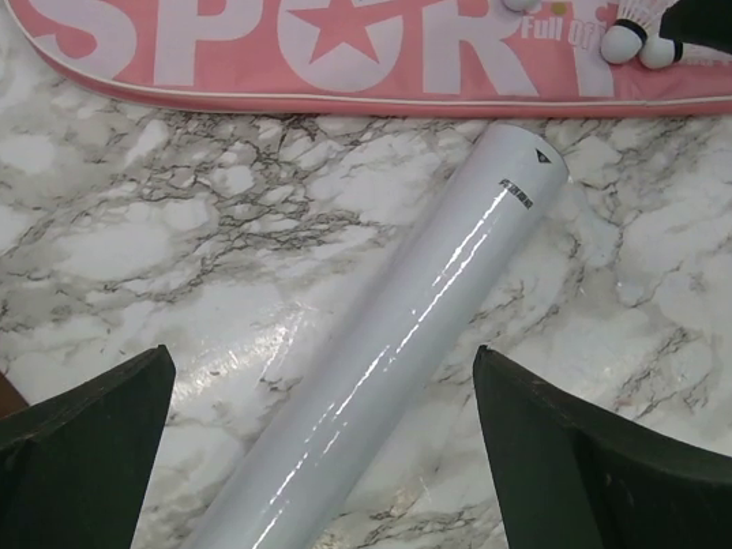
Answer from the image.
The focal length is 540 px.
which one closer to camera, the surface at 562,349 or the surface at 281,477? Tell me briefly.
Closer: the surface at 281,477
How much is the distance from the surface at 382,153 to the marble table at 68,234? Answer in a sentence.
They're about 234 mm apart.
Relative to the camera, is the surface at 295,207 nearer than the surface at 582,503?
no
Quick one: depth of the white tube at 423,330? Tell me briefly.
Looks like 332 mm.
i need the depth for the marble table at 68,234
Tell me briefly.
About 372 mm.
